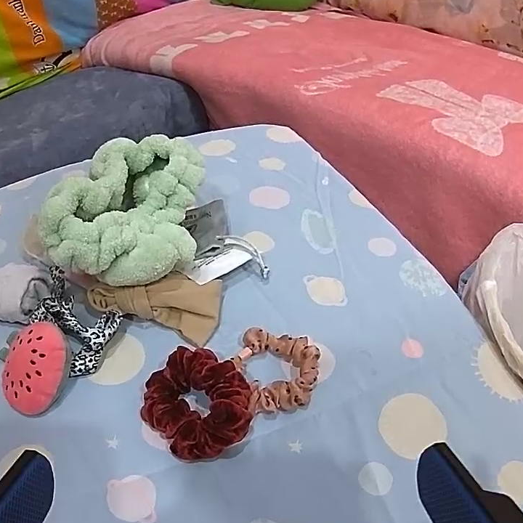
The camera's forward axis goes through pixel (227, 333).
**Using a camera-centered coordinate system with x right, y up, z backward, where is the tan bow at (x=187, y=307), in cm?**
(-3.5, 0.9, -36.0)

